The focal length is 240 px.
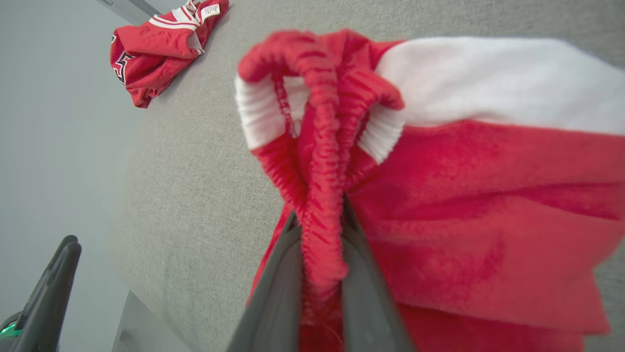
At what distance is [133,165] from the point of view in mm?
408

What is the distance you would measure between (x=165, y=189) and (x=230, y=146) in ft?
0.419

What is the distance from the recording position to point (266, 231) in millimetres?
198

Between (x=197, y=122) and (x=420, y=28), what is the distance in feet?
0.858

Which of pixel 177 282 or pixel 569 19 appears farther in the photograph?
pixel 177 282

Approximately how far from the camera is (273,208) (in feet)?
0.654

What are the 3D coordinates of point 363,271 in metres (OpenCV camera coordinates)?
(0.013, 0.026, 0.065)

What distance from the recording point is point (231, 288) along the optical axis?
210mm

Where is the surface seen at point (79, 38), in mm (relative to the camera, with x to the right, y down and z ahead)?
(-702, -411, 684)

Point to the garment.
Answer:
[463,205]

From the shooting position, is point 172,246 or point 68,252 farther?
point 172,246

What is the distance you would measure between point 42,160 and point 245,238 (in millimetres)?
842

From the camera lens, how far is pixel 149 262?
1.001ft

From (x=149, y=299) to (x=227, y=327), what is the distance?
0.156 metres

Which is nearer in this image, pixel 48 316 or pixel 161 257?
pixel 48 316

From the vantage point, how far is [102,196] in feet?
2.535

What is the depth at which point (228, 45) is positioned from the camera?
0.321 meters

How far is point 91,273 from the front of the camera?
80.0 cm
